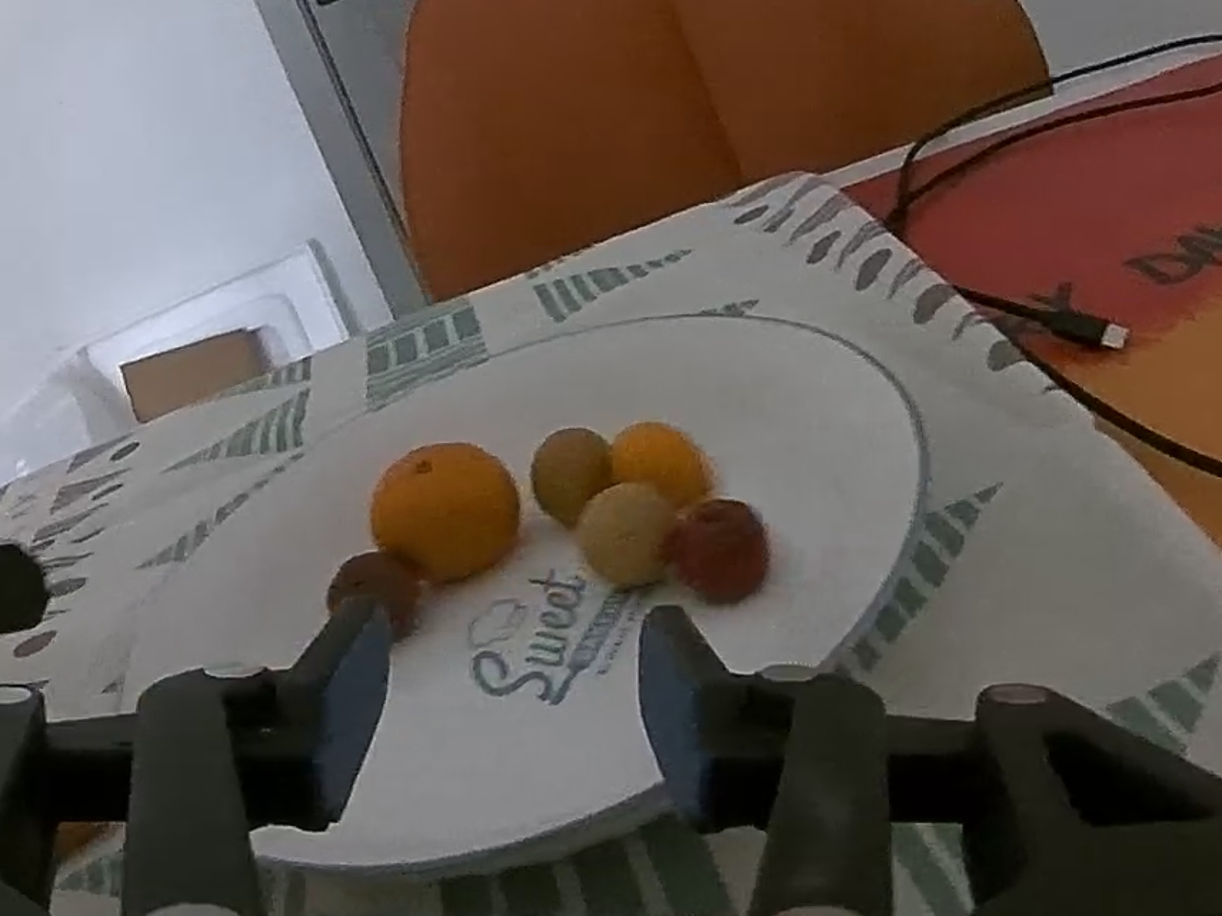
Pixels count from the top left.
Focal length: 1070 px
Query: Before the grasp: does the brownish fruit at (719, 550) fit within a 0.01 meters grip aperture?
Result: nope
Query: What is the distance between the camera and the brownish fruit at (719, 550)?
Result: Roughly 0.250 meters from the viewpoint.
Query: I want to know how far the brownish fruit at (719, 550) is from the white plate at (513, 738).
Result: Roughly 0.066 meters in a straight line.
